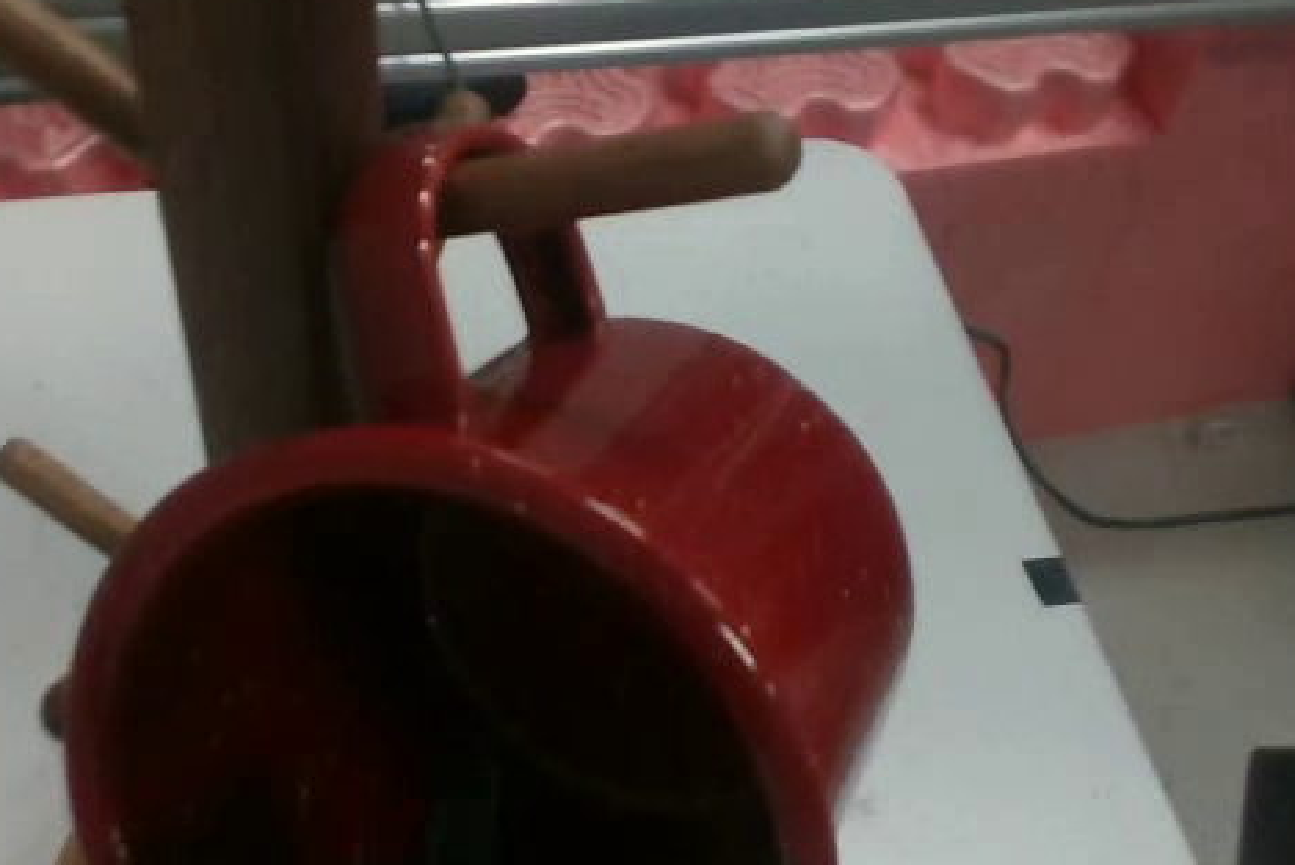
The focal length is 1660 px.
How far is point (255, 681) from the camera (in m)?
0.243
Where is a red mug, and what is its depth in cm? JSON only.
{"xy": [324, 653], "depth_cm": 25.5}
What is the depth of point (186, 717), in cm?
23.1
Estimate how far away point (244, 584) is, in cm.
23.5
